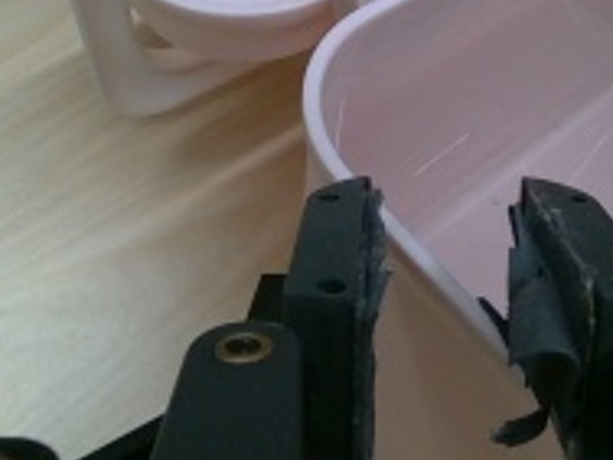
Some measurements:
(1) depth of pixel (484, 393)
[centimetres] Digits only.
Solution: 9.7
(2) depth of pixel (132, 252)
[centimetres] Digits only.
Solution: 24.0
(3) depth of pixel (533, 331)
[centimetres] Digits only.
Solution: 7.8
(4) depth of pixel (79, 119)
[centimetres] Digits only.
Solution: 26.3
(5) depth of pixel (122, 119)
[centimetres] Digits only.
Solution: 26.4
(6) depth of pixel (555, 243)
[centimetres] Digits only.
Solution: 8.3
